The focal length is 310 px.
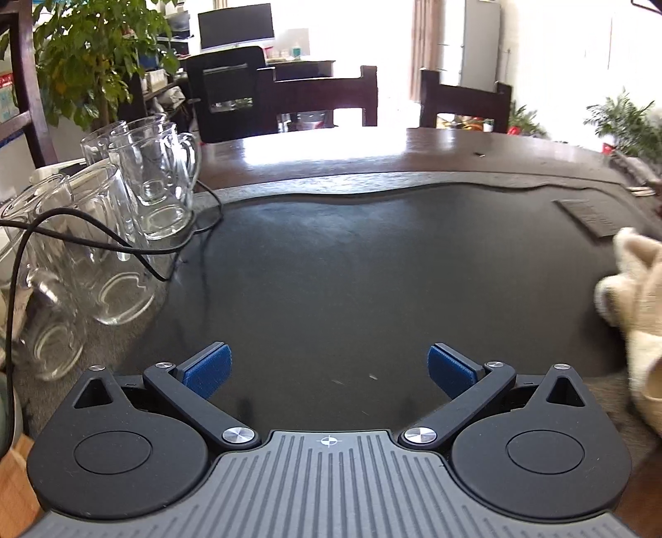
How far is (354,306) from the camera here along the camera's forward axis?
8.24 inches

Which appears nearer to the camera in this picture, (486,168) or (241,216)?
(241,216)

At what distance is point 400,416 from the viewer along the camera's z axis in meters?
0.148

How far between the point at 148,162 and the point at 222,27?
2.408 meters

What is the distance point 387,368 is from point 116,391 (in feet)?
0.468

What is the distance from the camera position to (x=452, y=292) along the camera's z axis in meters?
0.218

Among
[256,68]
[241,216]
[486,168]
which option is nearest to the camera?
[241,216]

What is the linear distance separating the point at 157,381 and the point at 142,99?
1.590 metres

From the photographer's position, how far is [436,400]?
0.154 meters

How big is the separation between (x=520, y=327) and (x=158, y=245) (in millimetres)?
312

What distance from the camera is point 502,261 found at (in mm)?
244

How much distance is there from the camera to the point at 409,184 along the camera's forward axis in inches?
13.63

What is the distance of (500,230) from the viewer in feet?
0.923

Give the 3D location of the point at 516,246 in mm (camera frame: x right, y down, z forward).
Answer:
(183, -25, 262)

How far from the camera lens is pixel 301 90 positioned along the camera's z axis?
847 millimetres

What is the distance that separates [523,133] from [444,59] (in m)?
1.266

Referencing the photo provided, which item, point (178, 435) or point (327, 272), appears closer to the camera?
point (178, 435)

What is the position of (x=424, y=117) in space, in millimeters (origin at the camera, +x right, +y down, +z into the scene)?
(327, -534, 939)

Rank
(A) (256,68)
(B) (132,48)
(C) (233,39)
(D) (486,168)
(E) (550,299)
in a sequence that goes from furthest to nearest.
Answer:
(C) (233,39) > (A) (256,68) > (B) (132,48) > (D) (486,168) > (E) (550,299)

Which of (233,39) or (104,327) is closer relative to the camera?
(104,327)

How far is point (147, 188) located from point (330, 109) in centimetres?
79.5

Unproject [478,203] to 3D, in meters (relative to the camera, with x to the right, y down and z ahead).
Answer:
(0.171, -0.079, 0.321)

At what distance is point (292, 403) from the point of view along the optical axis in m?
0.156
